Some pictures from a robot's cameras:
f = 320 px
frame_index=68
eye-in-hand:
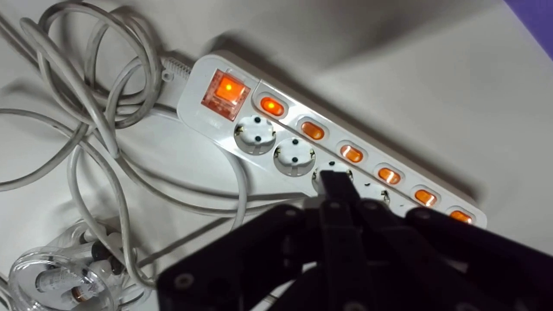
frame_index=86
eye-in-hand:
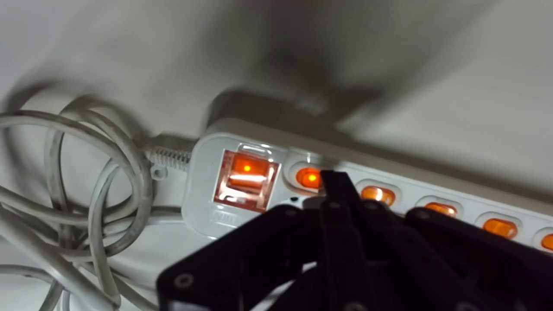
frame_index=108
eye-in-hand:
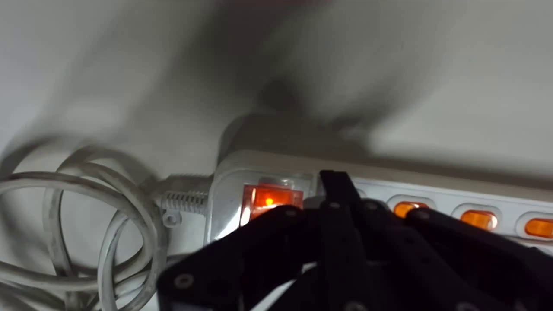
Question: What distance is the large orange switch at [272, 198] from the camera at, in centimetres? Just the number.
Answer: 17.4

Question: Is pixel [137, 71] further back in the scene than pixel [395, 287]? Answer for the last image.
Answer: Yes

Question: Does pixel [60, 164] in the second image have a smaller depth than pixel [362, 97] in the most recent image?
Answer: No

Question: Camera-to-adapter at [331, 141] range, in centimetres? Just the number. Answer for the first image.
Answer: 29.1

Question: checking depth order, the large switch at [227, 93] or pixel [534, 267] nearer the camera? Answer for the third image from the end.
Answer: pixel [534, 267]

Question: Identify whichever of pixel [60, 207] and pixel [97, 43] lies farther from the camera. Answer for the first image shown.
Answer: pixel [60, 207]

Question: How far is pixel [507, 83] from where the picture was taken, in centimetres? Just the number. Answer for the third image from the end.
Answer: 28.6

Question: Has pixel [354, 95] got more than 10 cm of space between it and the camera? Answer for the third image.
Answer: Yes

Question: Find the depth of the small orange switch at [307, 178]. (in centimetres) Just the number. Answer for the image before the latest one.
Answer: 19.3

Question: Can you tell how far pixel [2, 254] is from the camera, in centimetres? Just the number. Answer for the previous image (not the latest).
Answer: 26.1

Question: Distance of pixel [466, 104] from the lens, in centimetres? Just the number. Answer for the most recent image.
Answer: 20.6

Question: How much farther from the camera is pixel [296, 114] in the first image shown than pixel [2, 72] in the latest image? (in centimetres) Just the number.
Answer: 9.5

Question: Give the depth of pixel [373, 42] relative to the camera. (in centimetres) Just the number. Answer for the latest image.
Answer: 19.3

